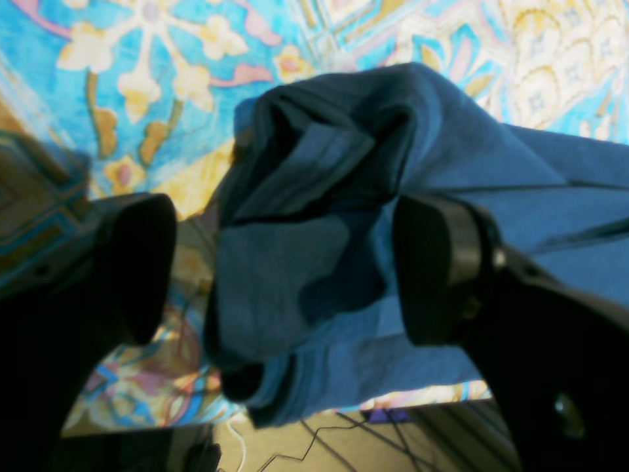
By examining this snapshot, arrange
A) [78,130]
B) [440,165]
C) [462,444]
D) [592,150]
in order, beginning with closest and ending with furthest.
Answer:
[78,130] < [440,165] < [592,150] < [462,444]

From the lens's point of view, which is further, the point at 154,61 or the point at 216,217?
the point at 216,217

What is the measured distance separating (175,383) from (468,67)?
188mm

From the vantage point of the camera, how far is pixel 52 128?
104 mm

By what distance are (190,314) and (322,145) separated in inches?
3.32

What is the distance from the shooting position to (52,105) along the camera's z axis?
10.3cm

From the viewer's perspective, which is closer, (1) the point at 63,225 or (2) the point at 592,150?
(1) the point at 63,225

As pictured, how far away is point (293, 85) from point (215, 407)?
0.437 ft

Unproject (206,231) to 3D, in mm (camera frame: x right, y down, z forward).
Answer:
(-41, -2, 132)

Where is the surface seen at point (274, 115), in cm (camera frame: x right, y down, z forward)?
(-1.3, -3.8, 11.1)

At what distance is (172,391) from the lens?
0.142 m

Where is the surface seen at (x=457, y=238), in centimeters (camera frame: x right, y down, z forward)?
(2.9, 0.1, 7.4)

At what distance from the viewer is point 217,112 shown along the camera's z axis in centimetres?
12.4

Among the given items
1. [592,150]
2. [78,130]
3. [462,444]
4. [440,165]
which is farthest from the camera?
[462,444]

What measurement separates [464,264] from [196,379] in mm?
119

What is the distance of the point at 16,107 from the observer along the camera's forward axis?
0.100 meters

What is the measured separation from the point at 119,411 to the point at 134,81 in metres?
0.122

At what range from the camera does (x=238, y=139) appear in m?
0.129

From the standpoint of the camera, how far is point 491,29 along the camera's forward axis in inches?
6.52

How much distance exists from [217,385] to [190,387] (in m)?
0.011

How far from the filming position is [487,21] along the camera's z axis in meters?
0.163

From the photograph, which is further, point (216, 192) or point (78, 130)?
point (216, 192)

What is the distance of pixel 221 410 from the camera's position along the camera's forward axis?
0.153 metres
